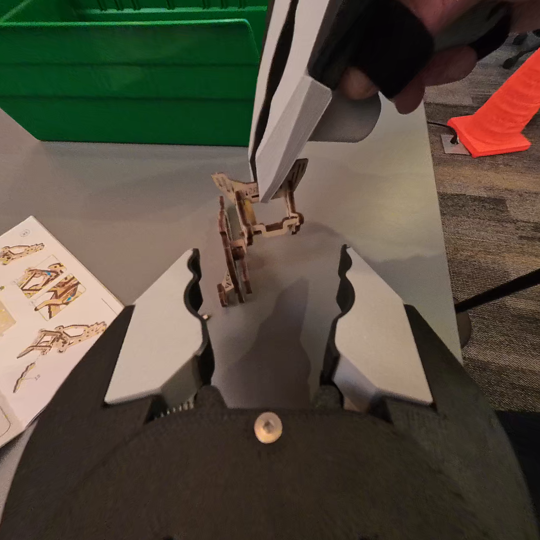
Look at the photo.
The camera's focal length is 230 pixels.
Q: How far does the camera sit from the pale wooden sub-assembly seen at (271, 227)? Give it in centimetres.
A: Around 14.0 cm.
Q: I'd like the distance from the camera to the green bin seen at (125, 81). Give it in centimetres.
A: Around 19.7 cm.
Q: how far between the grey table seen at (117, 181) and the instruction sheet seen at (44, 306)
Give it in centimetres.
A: Around 13.6 cm.
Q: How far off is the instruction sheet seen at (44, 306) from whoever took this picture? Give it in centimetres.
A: Around 17.7 cm.
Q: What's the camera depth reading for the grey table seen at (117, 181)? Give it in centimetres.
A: Around 23.6 cm.
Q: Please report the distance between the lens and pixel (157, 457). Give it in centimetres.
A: Around 4.5 cm.
